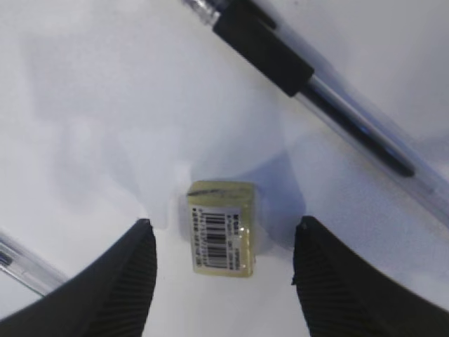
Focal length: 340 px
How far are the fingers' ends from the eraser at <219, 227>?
0.002 metres from the fingertips.
